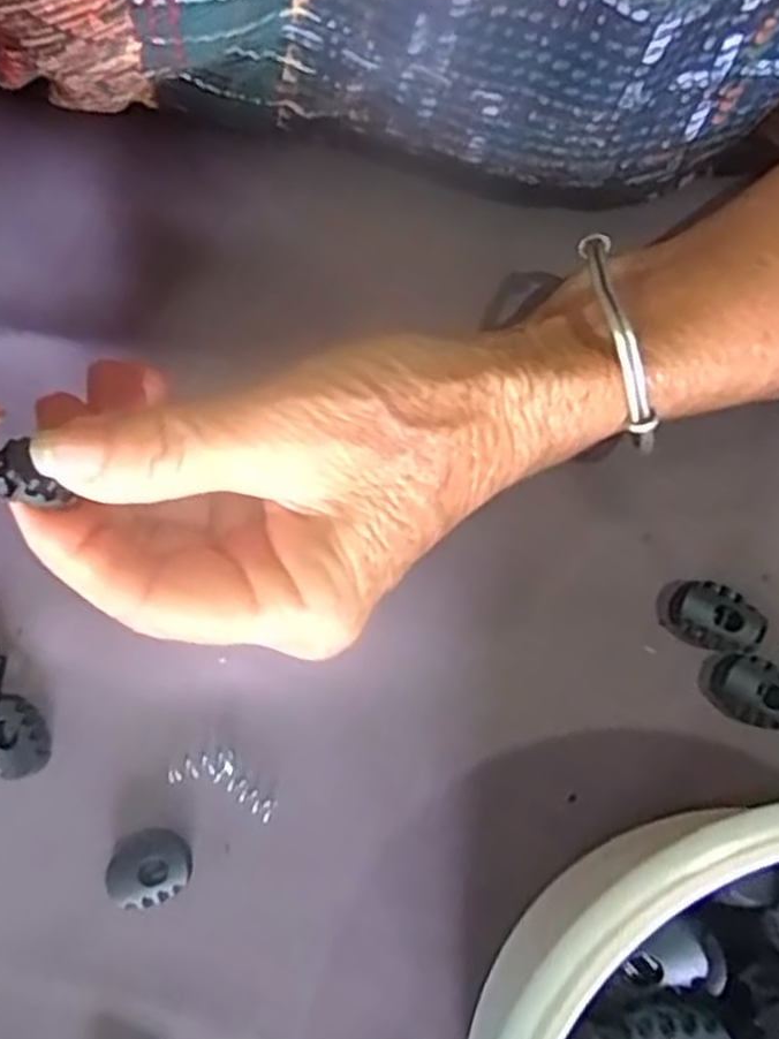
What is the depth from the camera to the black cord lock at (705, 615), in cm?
24.7
